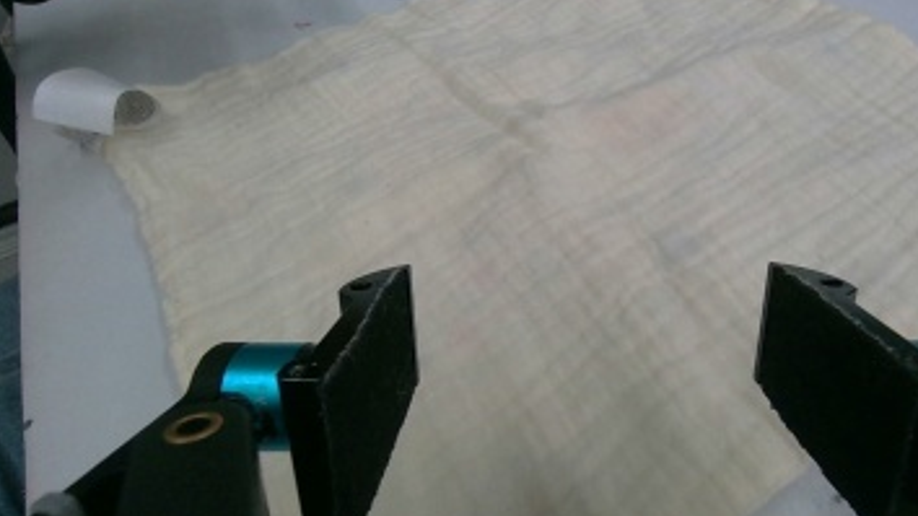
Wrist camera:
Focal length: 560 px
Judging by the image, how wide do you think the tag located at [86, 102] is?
27 mm

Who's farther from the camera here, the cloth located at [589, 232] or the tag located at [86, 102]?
Probably the tag.

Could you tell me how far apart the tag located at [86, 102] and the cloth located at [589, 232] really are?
Straight line: 213 mm.

